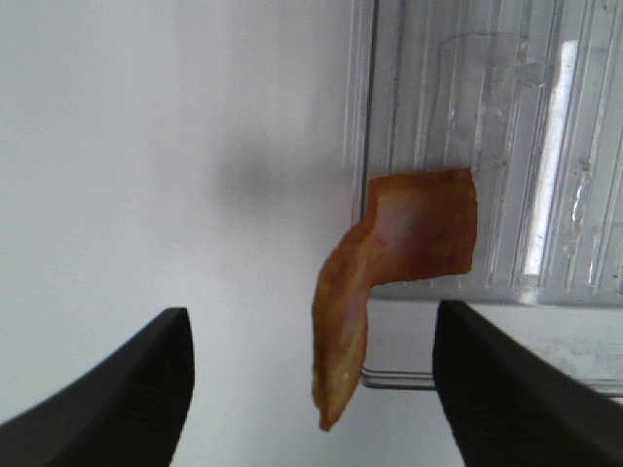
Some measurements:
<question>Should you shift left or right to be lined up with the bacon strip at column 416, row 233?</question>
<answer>Right</answer>
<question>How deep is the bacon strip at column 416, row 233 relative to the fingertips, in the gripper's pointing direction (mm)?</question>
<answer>69mm</answer>
